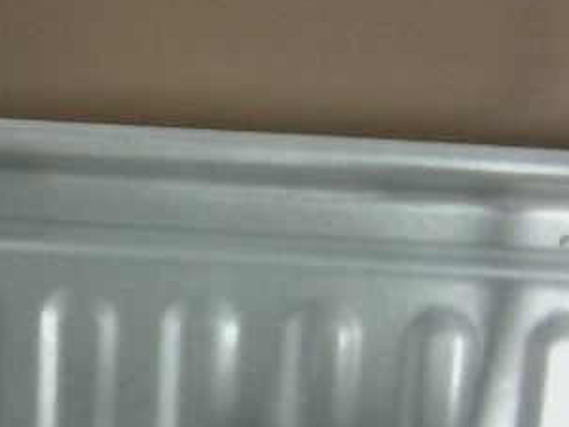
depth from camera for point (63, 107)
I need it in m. 0.144 m.
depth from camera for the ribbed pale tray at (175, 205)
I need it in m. 0.144 m.
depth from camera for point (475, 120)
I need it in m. 0.150 m.
